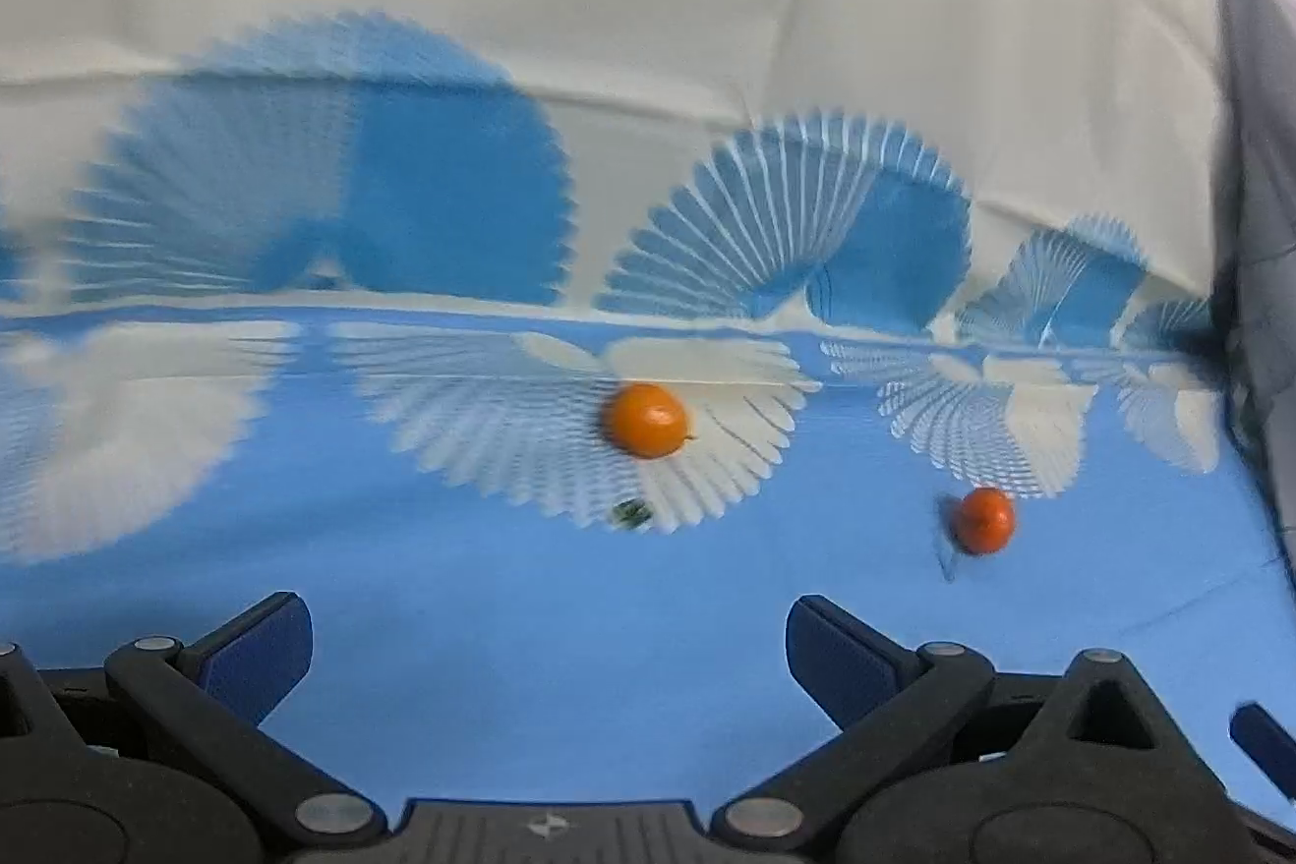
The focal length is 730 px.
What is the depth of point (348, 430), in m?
0.346
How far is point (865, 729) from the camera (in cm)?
7.4
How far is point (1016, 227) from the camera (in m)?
0.454
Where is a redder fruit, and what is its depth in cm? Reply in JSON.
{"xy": [985, 520], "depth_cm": 37.1}
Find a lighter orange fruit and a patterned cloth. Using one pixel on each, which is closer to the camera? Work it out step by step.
Lighter orange fruit: pixel (649, 419), depth ≈ 36.7 cm
Patterned cloth: pixel (477, 613), depth ≈ 30.5 cm
Depths: 30.5 < 36.7
Answer: patterned cloth
